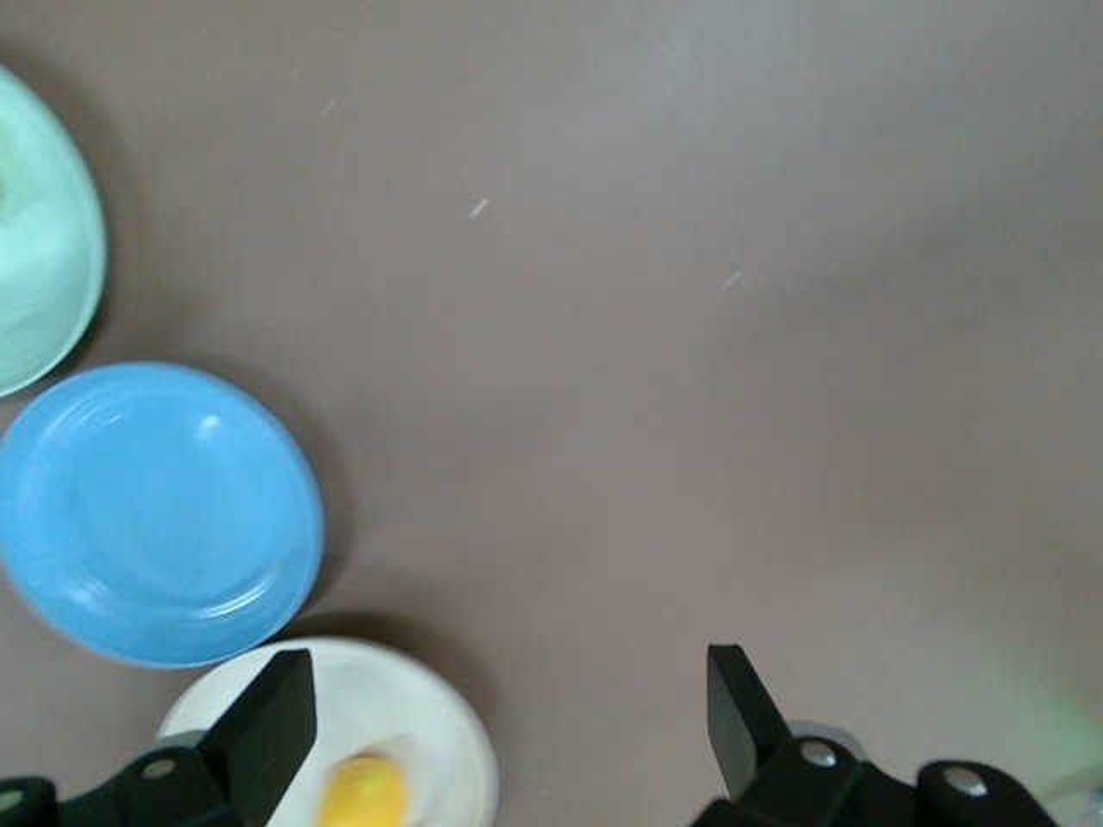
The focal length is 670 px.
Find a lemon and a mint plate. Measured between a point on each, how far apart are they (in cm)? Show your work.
Lemon: at (366, 795), depth ≈ 42.0 cm
Mint plate: at (45, 259), depth ≈ 38.2 cm
Offset across the image ≈ 37.5 cm
Depth offset = 42.0 - 38.2 = 3.8 cm
Total distance = sqrt(offset across the image^2 + depth offset^2) = sqrt(37.5^2 + 3.8^2) = 37.7 cm
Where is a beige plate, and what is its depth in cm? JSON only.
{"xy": [440, 733], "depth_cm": 44.8}
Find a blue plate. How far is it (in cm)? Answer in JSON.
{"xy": [159, 512], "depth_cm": 41.5}
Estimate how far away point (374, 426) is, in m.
0.423
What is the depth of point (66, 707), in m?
0.457
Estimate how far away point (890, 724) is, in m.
0.486
